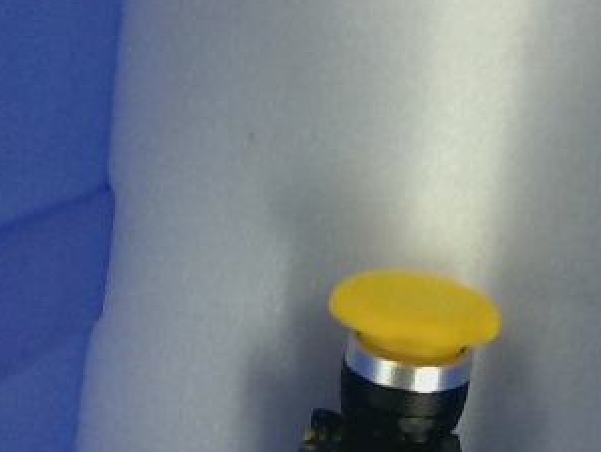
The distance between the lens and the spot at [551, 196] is 23.6 centimetres.
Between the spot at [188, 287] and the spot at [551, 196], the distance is 9.8 centimetres.
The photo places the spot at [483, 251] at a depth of 24.0 centimetres.
